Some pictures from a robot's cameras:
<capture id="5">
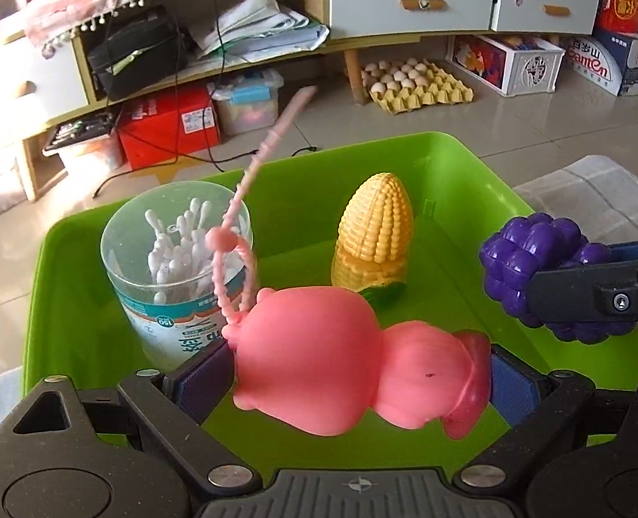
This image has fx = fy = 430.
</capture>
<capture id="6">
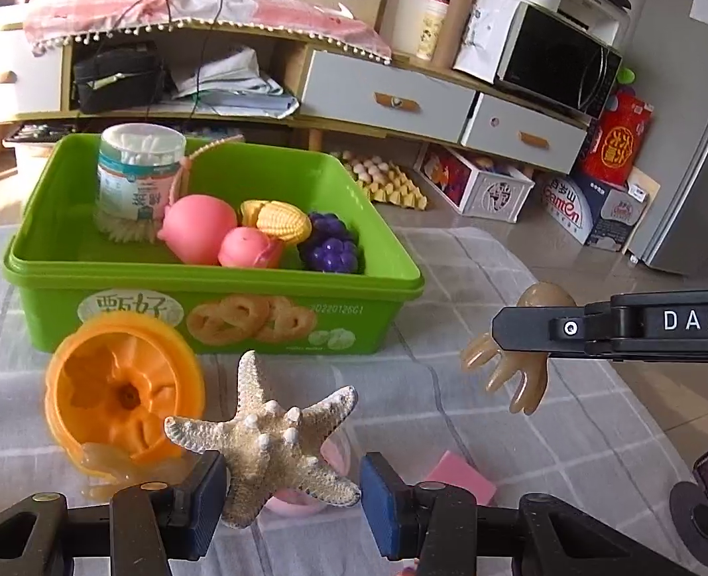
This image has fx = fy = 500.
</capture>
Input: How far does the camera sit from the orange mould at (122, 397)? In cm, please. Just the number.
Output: 23.3
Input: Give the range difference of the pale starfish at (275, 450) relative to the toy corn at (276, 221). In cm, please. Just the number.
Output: -20.6
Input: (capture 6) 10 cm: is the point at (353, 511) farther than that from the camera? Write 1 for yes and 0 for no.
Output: 1
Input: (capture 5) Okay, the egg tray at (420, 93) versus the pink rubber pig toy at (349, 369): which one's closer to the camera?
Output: pink rubber pig toy
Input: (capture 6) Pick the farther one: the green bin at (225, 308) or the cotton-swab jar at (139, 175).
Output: cotton-swab jar
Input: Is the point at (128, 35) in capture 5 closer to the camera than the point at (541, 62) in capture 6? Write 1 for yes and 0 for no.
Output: 1
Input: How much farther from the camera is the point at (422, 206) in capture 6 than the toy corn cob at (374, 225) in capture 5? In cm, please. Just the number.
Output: 122.1
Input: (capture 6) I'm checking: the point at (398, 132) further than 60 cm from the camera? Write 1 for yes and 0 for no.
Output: 1
